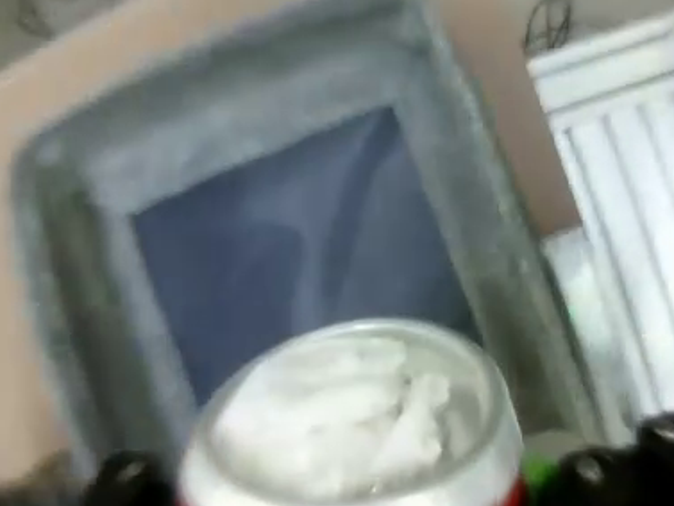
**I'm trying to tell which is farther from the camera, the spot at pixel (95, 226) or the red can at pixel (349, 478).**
spot at pixel (95, 226)

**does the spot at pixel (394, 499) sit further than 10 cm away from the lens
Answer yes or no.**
No.

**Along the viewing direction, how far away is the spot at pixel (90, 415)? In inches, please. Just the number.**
11.4

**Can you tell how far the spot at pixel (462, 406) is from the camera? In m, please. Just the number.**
0.096

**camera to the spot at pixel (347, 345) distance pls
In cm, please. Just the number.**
11.0

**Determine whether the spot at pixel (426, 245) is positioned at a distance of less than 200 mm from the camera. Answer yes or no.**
No.

